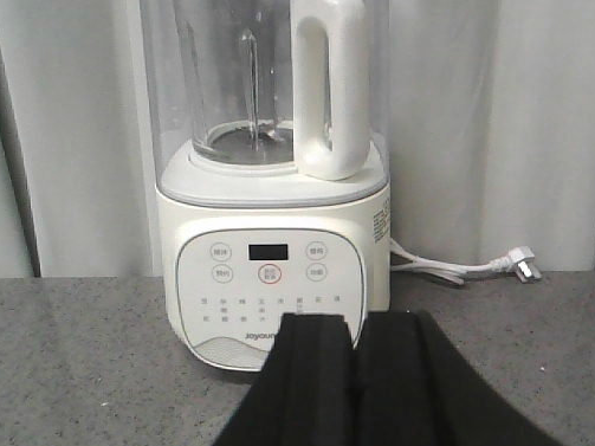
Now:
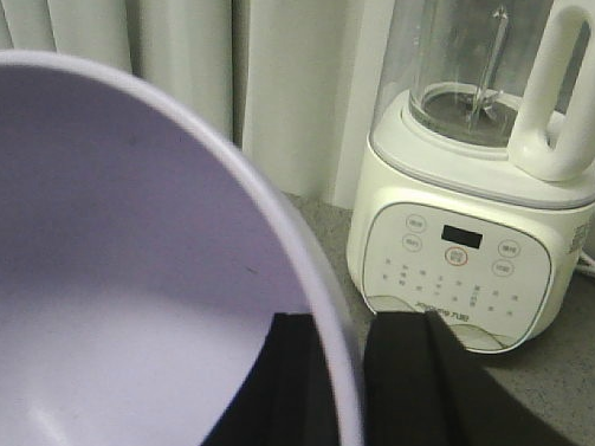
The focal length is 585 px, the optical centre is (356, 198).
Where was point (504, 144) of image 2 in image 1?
[291, 159]
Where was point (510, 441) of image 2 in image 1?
on the gripper
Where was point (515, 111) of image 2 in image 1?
[293, 128]
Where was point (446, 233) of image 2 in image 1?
[253, 253]
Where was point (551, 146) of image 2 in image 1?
[331, 148]
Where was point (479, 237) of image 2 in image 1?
[285, 247]
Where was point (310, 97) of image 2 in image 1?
[100, 170]
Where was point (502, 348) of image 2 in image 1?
hidden
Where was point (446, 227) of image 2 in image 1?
[251, 247]
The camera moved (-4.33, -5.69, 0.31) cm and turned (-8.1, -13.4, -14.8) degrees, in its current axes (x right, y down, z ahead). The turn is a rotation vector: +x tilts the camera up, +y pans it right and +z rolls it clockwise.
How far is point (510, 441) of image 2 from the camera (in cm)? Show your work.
Match in image 1: it moves with the camera, so can't triangulate
Depth by eye ≈ 7.0 cm
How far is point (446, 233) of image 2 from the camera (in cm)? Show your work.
Match in image 1: (253, 253)
Lens distortion: small
Corrected for the turn = (253, 253) rotated by (8.1, 13.4, 14.8) degrees = (390, 160)
Parallax in y = 160 − 233 = -73 px
Pixels from centre = 160 − 198 = -38 px
Depth = (focal length × move down − pixels from centre × move ahead) ÷ parallax = (585 × (-5.69) − (-38) × 0.31) ÷ (-73) = (-3328.65 − (-11.78)) ÷ (-73) = -3316.87 ÷ (-73) = 45.4 cm
